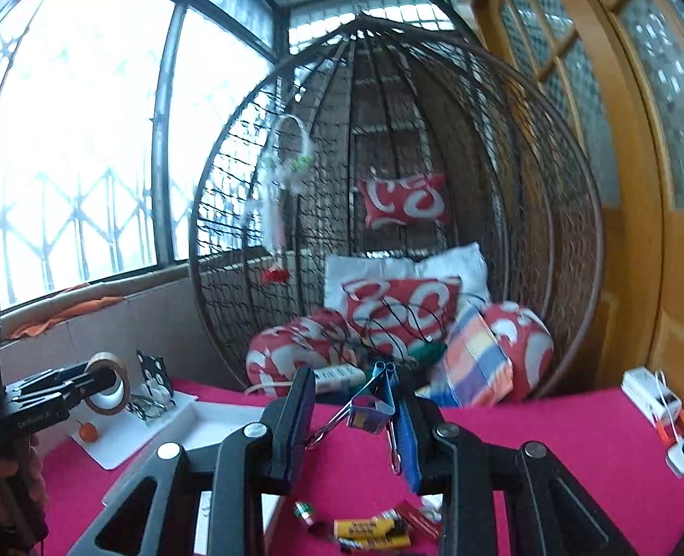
Taking depth into account, the surface at (396, 262) and the surface at (356, 294) are 22.7 centimetres apart.
From the viewpoint of this photo, the surface at (332, 90) is 85.1 centimetres away.
The distance from the camera to the surface at (356, 294) comes out to 96.5 centimetres.
